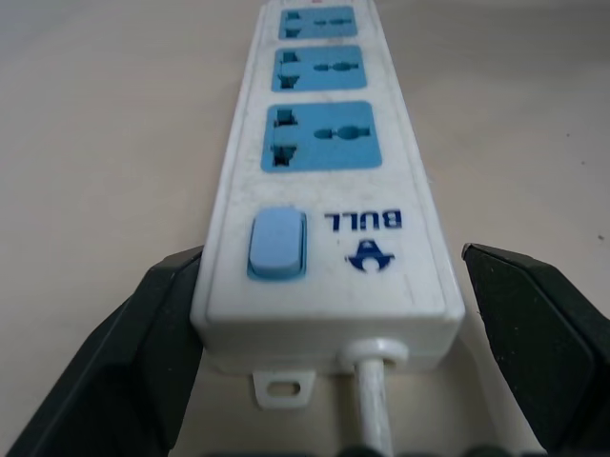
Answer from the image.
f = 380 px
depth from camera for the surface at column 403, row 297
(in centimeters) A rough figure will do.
8 cm
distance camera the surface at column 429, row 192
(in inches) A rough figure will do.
4 in
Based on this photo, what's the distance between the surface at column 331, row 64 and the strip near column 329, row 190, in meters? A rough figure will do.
0.07 m
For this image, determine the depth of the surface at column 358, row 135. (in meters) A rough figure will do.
0.11 m
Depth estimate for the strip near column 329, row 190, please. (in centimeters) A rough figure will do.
10 cm
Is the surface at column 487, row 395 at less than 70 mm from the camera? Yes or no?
no
